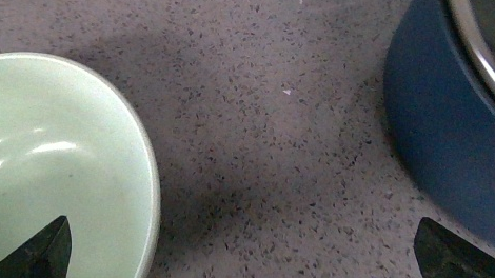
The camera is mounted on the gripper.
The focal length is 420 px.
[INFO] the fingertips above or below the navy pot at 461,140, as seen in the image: below
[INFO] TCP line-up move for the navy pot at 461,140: 8 centimeters right, 0 centimeters up
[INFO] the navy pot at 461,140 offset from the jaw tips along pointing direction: 4 centimeters
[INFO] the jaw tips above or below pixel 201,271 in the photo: above
